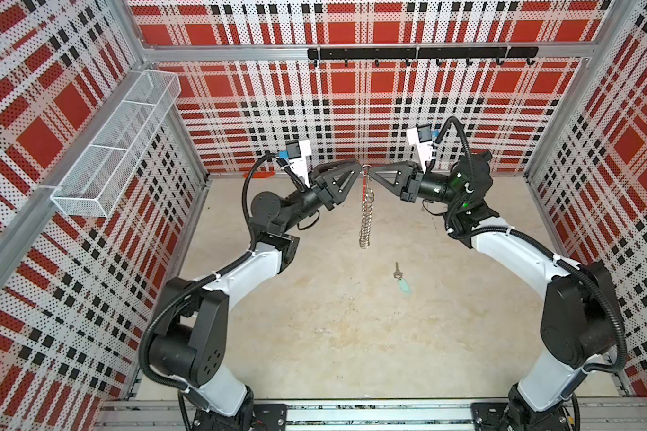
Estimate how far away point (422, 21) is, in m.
0.88
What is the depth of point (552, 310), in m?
0.49
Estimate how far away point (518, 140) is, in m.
1.19
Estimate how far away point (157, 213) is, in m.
1.01
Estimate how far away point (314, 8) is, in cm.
85.5
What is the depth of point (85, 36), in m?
0.75
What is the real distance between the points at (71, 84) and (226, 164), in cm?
58.4
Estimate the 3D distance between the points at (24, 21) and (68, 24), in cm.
10.5
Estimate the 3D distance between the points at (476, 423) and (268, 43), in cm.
103.5
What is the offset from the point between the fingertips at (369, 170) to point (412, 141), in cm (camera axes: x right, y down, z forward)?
8.1, -5.1, -3.8
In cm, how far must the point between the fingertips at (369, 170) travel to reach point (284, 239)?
22.2
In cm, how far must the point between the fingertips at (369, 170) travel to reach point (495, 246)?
27.9
